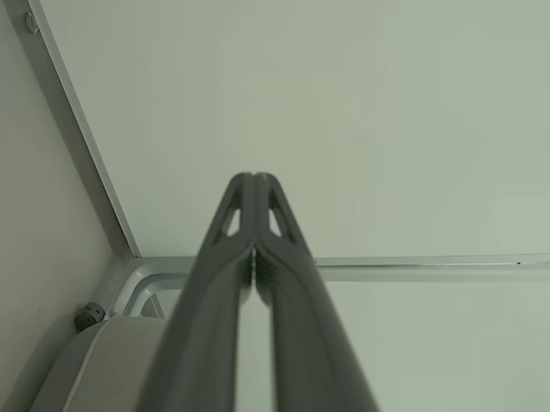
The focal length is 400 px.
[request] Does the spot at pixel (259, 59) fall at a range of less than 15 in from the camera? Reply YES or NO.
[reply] NO
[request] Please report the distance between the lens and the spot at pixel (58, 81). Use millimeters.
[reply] I'd say 742 mm.
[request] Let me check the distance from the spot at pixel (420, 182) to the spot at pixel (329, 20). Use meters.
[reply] They're about 0.357 m apart.
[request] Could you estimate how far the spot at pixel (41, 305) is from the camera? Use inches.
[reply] Close to 28.1 in.
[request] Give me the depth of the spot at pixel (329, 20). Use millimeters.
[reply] I'd estimate 579 mm.
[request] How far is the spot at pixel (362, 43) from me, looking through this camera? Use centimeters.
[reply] About 60.0 cm from the camera.
